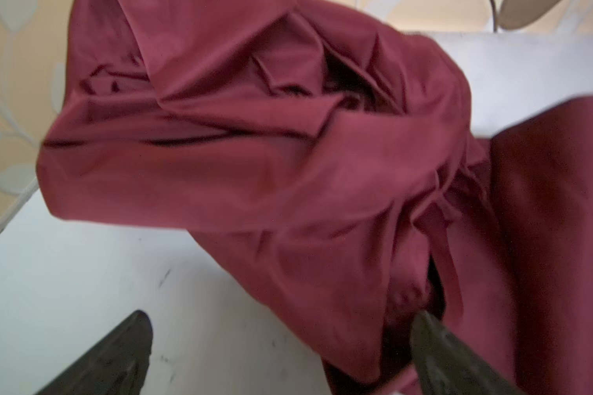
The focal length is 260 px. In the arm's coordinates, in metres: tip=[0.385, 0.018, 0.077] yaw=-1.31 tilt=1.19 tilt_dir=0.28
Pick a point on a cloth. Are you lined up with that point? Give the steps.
Cloth: at (257, 121)
Where the gripper would land, going straight down: (284, 360)
Error right in the picture ≈ -0.009 m
Error up in the picture ≈ 0.069 m
Picture right, in the arm's axes = (cos(yaw), sin(yaw)) = (cos(-1.31), sin(-1.31)) = (0.258, -0.966)
Picture up, in the arm's axes = (-sin(yaw), cos(yaw)) = (0.966, 0.258)
Move = error right × picture right + error up × picture up = -0.009 × (0.258, -0.966) + 0.069 × (0.966, 0.258) = (0.064, 0.026) m
Goal = tip + move = (0.385, 0.018) + (0.064, 0.026) = (0.449, 0.044) m
Length of the move = √(0.064² + 0.026²) = 0.069 m
Lined up (within 0.02 m)? 0.069 ≥ 0.02, so no
